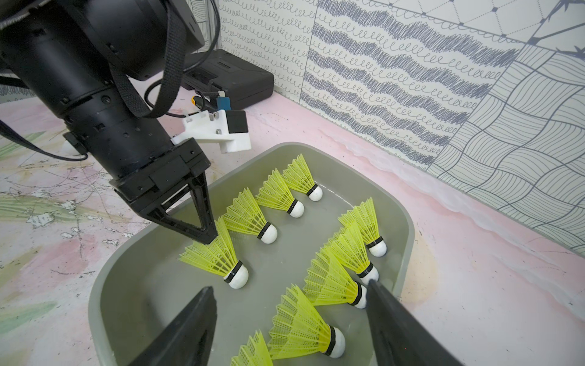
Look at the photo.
Right now, the shuttlecock at (244, 219) is 198 mm from the gripper tips.
